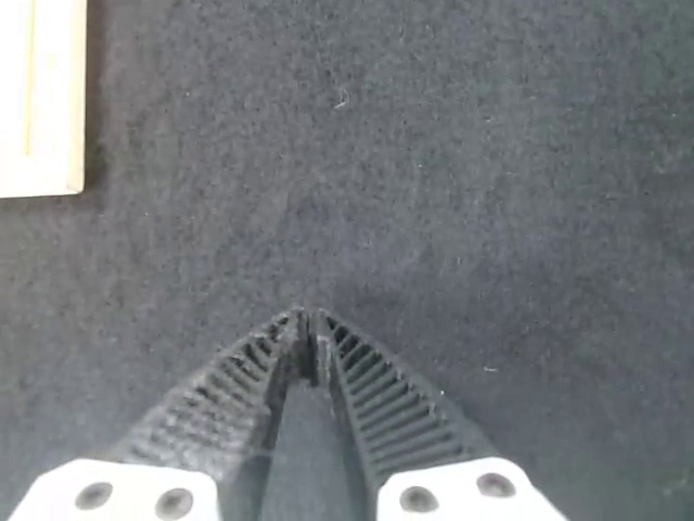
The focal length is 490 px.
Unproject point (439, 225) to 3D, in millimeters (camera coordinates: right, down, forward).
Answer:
(28, -8, 137)

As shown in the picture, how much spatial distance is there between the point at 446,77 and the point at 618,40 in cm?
4.9

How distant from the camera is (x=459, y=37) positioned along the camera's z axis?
0.140m

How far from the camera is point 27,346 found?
5.55 inches

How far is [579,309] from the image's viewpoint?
0.133 metres

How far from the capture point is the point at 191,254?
140mm

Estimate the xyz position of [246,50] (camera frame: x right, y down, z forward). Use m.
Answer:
(-0.027, -0.059, 0.143)

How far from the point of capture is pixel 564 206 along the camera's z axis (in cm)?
13.5

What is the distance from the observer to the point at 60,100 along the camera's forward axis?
0.466ft

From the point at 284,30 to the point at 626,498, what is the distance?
0.517 feet

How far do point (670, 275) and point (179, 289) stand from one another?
134mm

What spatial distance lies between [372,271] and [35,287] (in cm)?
9.7

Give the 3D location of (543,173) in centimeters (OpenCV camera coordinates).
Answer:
(5.6, -2.2, 13.6)

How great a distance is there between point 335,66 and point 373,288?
64 millimetres

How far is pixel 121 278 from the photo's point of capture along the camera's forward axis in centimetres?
14.1

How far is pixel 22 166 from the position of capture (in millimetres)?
141

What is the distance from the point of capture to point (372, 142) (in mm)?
139

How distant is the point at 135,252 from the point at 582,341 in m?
0.126
